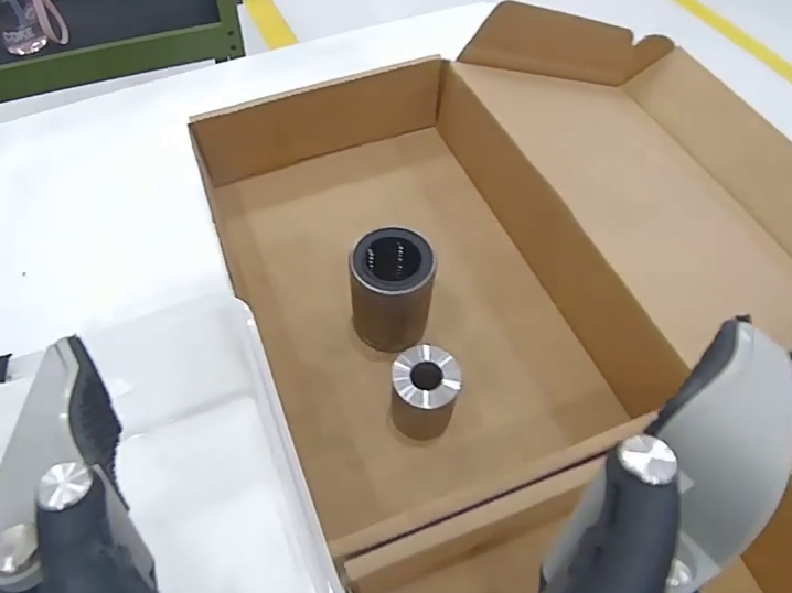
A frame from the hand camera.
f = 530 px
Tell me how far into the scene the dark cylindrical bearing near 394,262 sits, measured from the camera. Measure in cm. around 33.3 cm
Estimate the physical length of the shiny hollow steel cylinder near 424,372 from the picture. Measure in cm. around 5.6 cm
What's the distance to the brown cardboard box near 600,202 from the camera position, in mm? around 344 mm
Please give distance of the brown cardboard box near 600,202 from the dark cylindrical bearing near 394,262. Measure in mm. around 144 mm
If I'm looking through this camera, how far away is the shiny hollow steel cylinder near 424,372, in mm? around 295 mm
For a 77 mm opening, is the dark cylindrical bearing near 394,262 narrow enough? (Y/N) Y
